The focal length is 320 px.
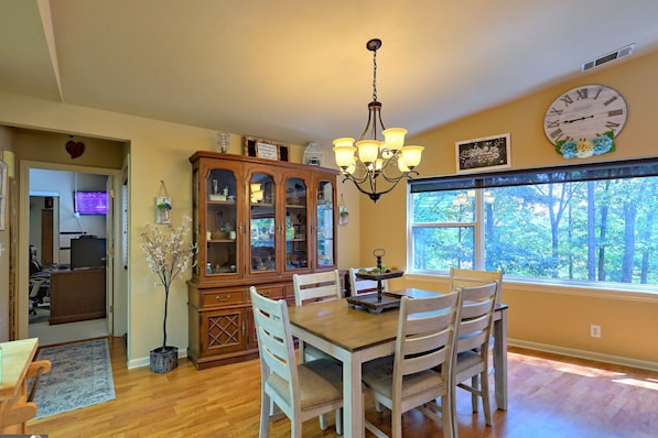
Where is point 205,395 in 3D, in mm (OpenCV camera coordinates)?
(-983, 1409, 2536)

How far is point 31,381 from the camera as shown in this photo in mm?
2766

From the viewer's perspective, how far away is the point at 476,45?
2.53 meters

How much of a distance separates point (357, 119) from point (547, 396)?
10.2 ft

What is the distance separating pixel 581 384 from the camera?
267 centimetres

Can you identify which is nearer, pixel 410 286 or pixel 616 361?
pixel 616 361

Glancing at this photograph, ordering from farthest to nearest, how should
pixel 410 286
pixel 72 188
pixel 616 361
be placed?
pixel 72 188, pixel 410 286, pixel 616 361

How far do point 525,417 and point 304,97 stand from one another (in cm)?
311

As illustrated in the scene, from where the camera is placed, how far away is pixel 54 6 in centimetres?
178

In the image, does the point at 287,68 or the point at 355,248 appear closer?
the point at 287,68

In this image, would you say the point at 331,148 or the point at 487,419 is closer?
the point at 487,419

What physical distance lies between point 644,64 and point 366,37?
108 inches

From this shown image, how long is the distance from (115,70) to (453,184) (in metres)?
3.65

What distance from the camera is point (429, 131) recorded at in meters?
4.22

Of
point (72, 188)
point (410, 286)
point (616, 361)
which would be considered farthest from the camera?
point (72, 188)

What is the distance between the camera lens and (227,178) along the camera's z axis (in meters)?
3.27

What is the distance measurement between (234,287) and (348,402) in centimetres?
198

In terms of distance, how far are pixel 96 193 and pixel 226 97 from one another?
15.5 feet

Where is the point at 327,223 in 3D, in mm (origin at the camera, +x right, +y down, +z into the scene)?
(-16, 65, 4074)

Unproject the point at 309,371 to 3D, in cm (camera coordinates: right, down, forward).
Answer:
(-12, 91, 189)

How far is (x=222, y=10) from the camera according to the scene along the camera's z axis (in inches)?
76.3

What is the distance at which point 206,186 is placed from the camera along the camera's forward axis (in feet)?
10.3

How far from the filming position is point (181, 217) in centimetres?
330
